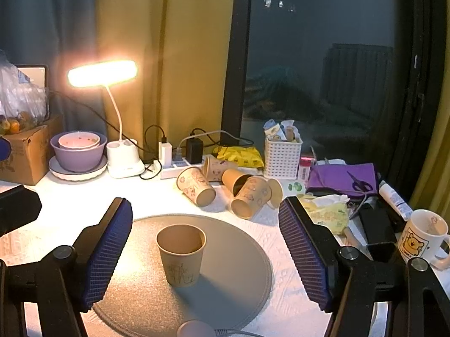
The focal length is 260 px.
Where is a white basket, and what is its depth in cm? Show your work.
Location: (283, 154)
Opposite edges: (264, 158), (299, 160)
Size in the image = sqrt((299 - 264)**2 + (160 - 158)**2) = 35 px
Real size ~ 10.1 cm
Distance from the camera = focal length * real size / size in the image = 260 * 10.1 / 35 = 75.0 cm
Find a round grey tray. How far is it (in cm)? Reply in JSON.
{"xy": [139, 305], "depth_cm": 30.8}
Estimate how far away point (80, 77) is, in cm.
52.8
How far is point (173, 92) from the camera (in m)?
0.721
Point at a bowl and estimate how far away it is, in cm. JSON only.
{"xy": [76, 160], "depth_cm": 62.9}
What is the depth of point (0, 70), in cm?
55.4
